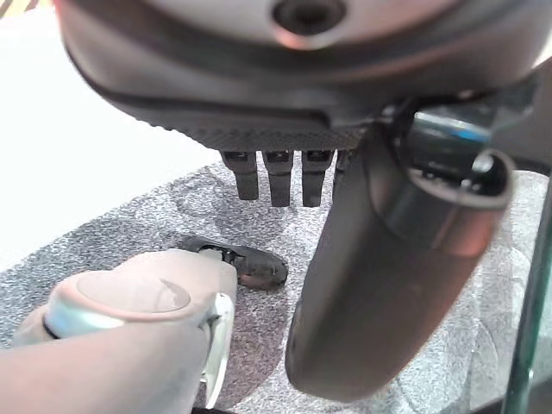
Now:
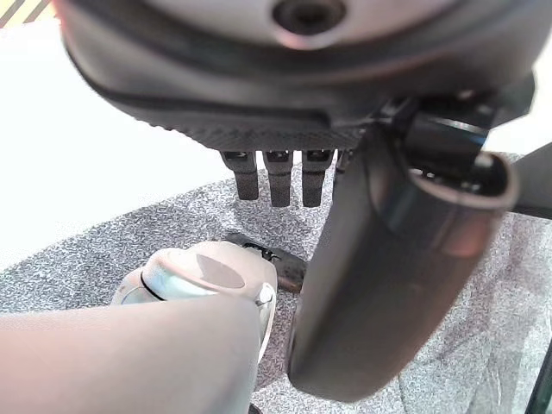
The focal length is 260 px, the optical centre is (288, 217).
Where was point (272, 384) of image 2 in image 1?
[258, 390]
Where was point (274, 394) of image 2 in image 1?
[262, 401]
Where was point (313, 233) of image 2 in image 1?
[278, 224]
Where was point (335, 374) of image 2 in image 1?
on the gripper
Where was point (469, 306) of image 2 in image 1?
hidden
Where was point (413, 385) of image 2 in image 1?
hidden
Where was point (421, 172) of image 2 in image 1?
on the gripper
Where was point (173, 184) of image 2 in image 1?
[115, 195]
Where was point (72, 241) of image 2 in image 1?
[12, 275]
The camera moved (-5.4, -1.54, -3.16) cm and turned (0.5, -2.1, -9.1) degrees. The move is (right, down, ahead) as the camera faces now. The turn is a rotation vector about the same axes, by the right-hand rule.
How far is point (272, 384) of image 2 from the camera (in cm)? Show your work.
Same point in image 1: (258, 390)
Lens distortion: small
Corrected for the turn = (258, 390) rotated by (-0.5, 2.1, 9.1) degrees = (240, 386)
Parallax in x = 240 − 272 = -32 px
Pixels from centre = 240 − 288 = -48 px
Depth = (focal length × move right − pixels from centre × move ahead) / parallax = (260 × (-5.4) − (-48) × (-3.16)) / (-32) = (-1404 − 151.68) / (-32) = -1555.68 / (-32) = 48.6 cm
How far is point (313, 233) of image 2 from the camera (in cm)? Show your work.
Same point in image 1: (278, 224)
Lens distortion: small
Corrected for the turn = (278, 224) rotated by (-0.5, 2.1, 9.1) degrees = (286, 225)
Parallax in x = 286 − 313 = -27 px
Pixels from centre = 286 − 288 = -2 px
Depth = (focal length × move right − pixels from centre × move ahead) / parallax = (260 × (-5.4) − (-2) × (-3.16)) / (-27) = (-1404 − 6.32) / (-27) = -1410.32 / (-27) = 52.2 cm
